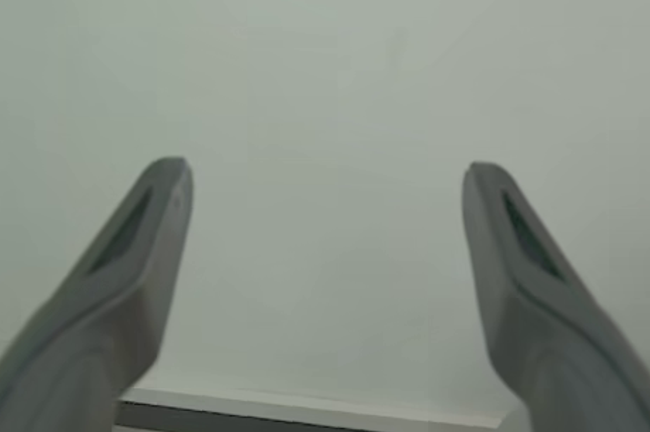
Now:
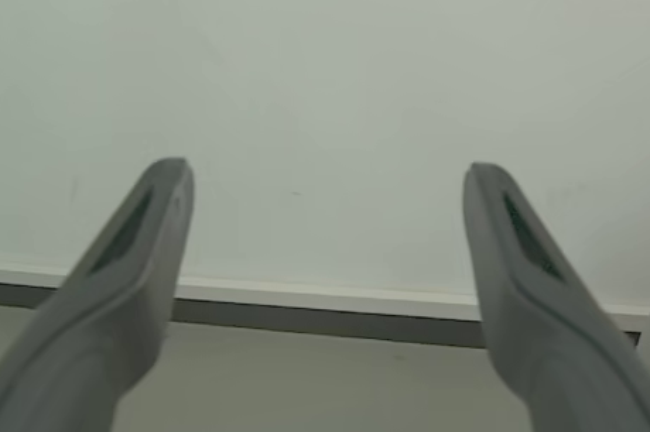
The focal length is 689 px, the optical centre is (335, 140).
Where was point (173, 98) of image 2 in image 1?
[36, 181]
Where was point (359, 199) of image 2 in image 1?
[226, 297]
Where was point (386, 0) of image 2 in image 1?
[258, 103]
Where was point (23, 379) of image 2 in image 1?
on the gripper
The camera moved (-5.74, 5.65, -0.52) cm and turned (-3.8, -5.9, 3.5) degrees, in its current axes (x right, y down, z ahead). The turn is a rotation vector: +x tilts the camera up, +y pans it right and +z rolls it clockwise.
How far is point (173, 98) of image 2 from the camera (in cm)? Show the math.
Match in image 1: (36, 181)
Lens distortion: small
With the camera's turn undone = (36, 181) rotated by (3.8, 5.9, -3.5) degrees = (119, 150)
Disparity in x = 119 − 173 = -54 px
Pixels from centre = 119 − 335 = -216 px
Depth = (focal length × move right − pixels from centre × move ahead) ÷ disparity = (689 × (-5.74) − (-216) × (-0.52)) ÷ (-54) = (-3954.86 − 112.32) ÷ (-54) = -4067.18 ÷ (-54) = 75.3 cm
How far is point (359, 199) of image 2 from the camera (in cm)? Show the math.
Match in image 1: (226, 297)
Lens distortion: small
With the camera's turn undone = (226, 297) rotated by (3.8, 5.9, -3.5) degrees = (307, 252)
Disparity in y = 252 − 199 = 53 px
Pixels from centre = 252 − 140 = 112 px
Depth = (focal length × move down − pixels from centre × move ahead) ÷ disparity = (689 × 5.65 − 112 × (-0.52)) ÷ 53 = (3892.85 − (-58.24)) ÷ 53 = 3951.09 ÷ 53 = 74.5 cm
